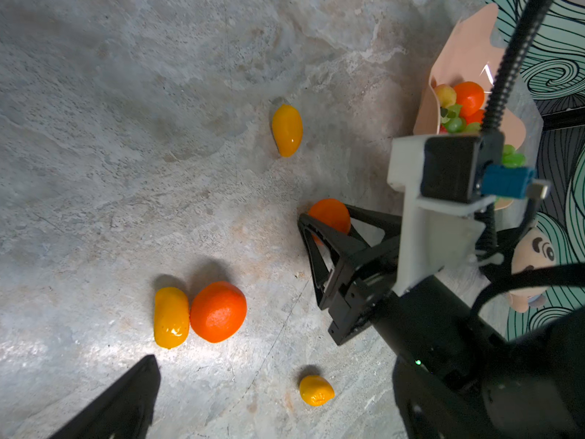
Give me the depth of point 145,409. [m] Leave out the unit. 0.080
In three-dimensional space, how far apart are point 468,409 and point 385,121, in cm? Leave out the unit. 29.4
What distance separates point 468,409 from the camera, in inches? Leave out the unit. 2.7
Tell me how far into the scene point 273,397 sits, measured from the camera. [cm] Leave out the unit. 23.8
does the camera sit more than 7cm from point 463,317 Yes.
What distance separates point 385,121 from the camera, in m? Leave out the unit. 0.309
